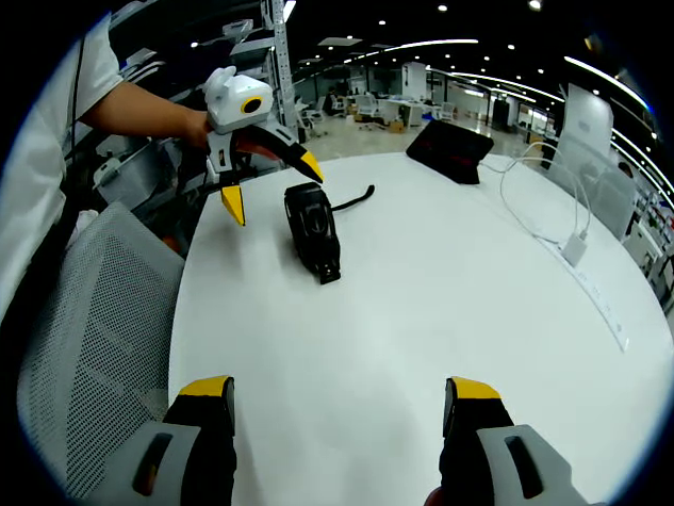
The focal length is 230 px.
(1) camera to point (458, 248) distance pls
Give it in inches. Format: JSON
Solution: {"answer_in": 10.6}
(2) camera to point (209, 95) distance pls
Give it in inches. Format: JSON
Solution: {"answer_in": 7.6}
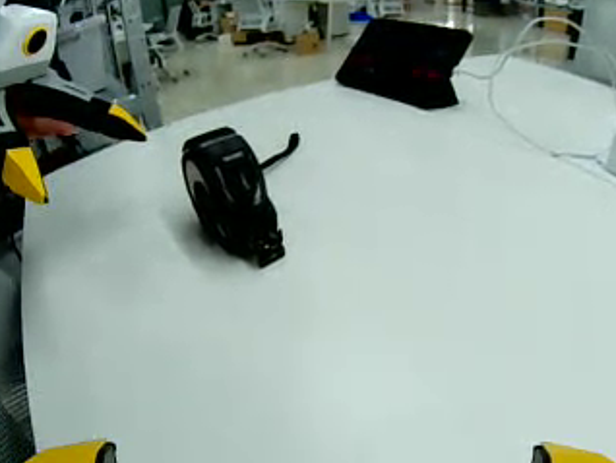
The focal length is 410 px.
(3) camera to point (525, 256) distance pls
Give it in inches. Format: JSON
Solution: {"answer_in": 11.0}
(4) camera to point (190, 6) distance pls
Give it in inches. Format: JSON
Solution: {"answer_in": 190.2}
